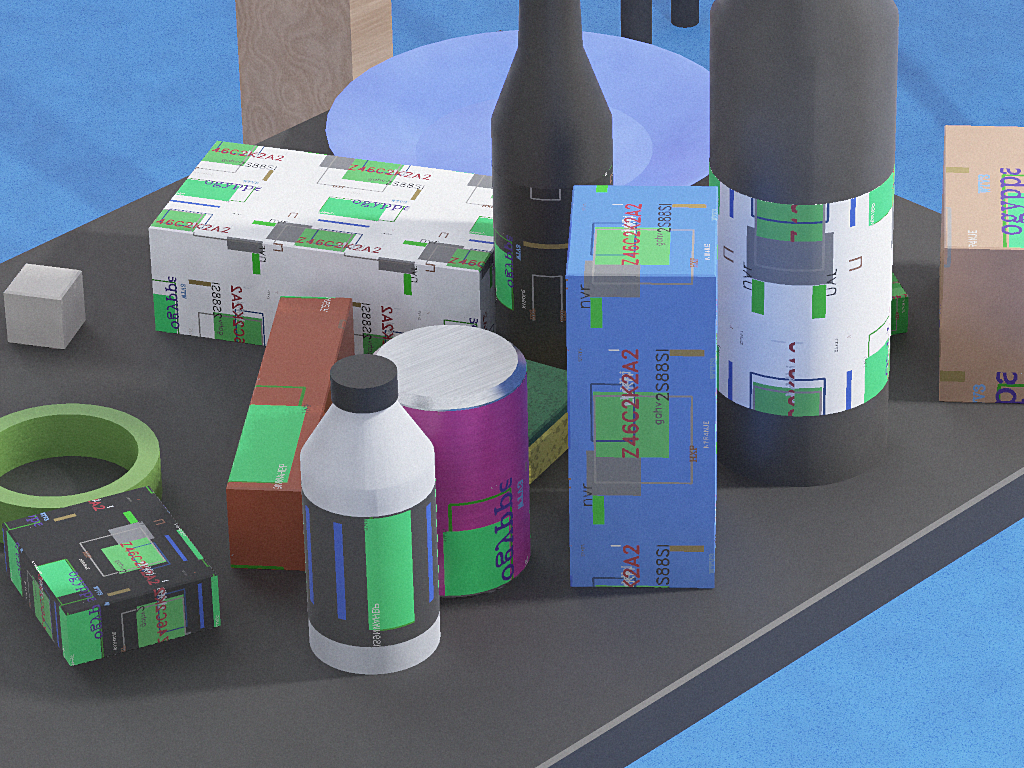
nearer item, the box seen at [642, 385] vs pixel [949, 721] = the box seen at [642, 385]
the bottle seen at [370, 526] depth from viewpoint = 6.5 ft
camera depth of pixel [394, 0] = 14.6 ft
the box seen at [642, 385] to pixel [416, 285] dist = 0.8 ft
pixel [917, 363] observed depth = 7.4 ft
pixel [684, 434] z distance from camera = 6.6 ft
